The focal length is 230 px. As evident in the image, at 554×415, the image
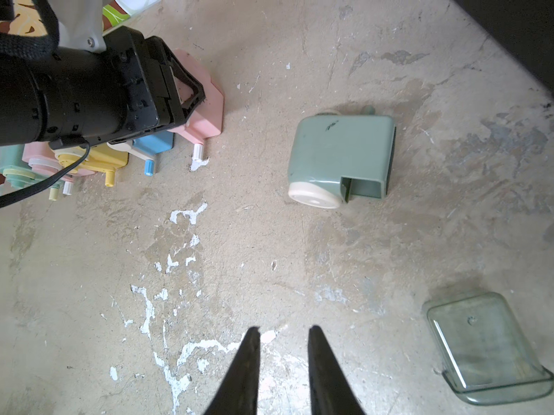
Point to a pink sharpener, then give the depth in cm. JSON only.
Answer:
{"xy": [203, 108], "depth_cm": 27.1}

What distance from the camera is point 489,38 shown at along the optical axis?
206mm

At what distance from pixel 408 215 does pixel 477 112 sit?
10.1 centimetres

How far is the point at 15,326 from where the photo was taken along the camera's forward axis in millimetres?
411

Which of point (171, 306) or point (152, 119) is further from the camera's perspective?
point (171, 306)

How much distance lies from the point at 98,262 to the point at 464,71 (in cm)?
50.3

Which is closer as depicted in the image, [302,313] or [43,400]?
[302,313]

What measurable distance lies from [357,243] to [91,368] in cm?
38.2

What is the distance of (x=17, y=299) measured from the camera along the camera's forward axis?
1.394ft

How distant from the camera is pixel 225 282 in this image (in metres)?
0.263

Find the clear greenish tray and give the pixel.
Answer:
(486, 351)

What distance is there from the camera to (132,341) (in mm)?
300

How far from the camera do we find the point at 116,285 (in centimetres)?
33.1

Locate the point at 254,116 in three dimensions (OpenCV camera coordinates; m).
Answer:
(-0.027, -0.106, 0.293)

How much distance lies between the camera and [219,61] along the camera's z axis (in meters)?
0.339

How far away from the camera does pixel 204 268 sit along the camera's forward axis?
0.278 m

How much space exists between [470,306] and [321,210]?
13.2 centimetres

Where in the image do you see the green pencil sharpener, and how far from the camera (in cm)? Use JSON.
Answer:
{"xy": [340, 158], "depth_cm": 17.8}

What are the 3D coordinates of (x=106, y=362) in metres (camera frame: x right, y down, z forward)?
(-0.222, 0.190, 0.310)
